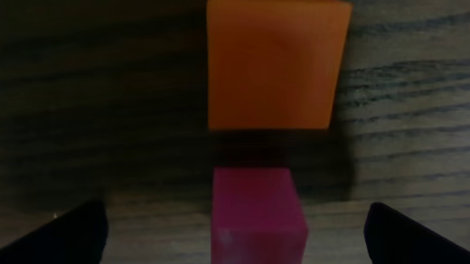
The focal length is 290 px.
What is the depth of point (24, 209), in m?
0.104
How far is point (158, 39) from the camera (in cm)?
7.9
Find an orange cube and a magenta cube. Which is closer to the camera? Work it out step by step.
Orange cube: pixel (276, 56), depth ≈ 5.5 cm
Magenta cube: pixel (257, 219), depth ≈ 7.9 cm
Depths: 5.5 < 7.9
Answer: orange cube
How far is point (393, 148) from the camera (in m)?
0.098
